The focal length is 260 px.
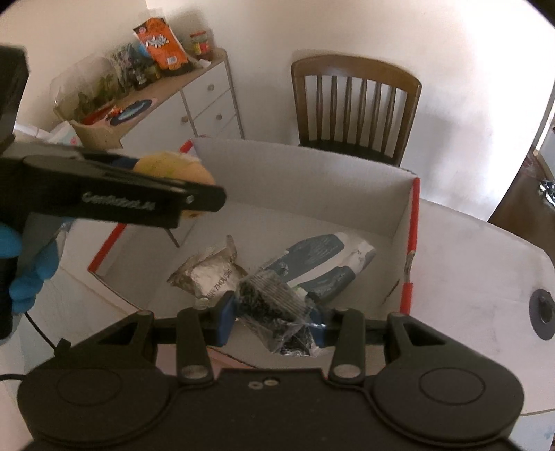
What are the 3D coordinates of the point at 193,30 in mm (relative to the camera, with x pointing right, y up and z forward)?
(-325, 854, 773)

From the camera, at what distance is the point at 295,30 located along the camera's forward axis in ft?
2.267

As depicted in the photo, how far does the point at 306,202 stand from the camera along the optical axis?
325 mm

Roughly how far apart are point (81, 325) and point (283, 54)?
1009 millimetres

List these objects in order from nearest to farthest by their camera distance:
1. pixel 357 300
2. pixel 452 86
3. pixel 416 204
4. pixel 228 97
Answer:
pixel 416 204
pixel 357 300
pixel 452 86
pixel 228 97

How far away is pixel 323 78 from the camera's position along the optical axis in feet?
2.627

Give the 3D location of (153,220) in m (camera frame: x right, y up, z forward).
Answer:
(-0.055, 0.008, 0.112)

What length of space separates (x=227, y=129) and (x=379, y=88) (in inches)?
25.32

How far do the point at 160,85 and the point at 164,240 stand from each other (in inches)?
28.78

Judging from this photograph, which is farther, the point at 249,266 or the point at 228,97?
the point at 228,97

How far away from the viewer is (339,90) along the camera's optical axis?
0.823 m

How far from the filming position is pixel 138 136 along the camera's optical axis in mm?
604

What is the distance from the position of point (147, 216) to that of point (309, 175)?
0.212 meters

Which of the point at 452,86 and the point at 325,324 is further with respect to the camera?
the point at 452,86

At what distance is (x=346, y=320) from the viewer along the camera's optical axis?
87 mm

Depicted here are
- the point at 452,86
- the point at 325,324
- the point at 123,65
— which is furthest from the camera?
the point at 123,65

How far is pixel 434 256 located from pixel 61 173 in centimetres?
37.1

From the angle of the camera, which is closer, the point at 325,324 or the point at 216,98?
the point at 325,324

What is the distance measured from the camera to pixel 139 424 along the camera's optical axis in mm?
36

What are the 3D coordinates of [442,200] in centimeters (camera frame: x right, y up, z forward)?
(81.4, 17.5, 103.4)

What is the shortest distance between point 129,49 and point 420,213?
1133mm

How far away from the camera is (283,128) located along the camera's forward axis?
1.084 meters

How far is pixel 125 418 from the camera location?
3.6cm
